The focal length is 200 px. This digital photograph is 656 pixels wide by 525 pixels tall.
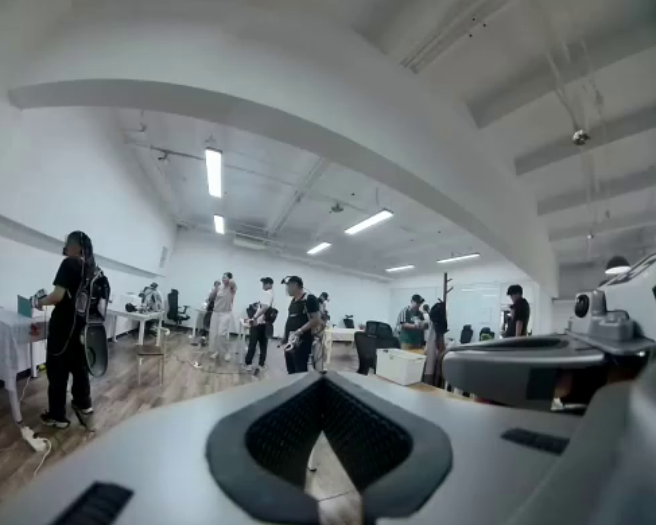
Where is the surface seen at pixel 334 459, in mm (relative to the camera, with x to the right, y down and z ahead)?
(70, 1612, 1239)

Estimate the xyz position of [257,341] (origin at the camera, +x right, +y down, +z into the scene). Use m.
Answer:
(-1.233, 1.386, 3.296)

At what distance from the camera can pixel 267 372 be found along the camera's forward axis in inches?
123.67

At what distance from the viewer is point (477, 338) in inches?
184.32

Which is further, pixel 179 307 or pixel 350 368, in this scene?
pixel 179 307

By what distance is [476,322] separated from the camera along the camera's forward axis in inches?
189.79

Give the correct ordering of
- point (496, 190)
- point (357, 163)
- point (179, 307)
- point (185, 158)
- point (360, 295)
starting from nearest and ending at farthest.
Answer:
1. point (357, 163)
2. point (496, 190)
3. point (185, 158)
4. point (179, 307)
5. point (360, 295)

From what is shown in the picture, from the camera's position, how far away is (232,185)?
3613 mm

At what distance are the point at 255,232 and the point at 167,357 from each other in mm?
3894

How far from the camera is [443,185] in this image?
1348 millimetres

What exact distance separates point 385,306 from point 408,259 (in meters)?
1.76

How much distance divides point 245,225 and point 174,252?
2186 millimetres

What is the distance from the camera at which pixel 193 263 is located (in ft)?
16.43

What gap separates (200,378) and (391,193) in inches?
176.70

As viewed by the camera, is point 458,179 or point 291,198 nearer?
point 458,179

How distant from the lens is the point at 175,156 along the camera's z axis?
263.6 centimetres

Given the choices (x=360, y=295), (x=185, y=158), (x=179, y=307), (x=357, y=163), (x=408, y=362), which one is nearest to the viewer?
(x=357, y=163)

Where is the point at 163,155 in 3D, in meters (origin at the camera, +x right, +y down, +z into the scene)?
(-2.183, -1.480, 2.102)

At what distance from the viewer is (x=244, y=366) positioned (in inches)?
124.58

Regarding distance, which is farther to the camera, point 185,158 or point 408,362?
point 185,158

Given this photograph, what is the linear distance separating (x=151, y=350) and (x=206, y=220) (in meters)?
4.06

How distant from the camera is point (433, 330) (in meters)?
1.77

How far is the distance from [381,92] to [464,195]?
1030 millimetres
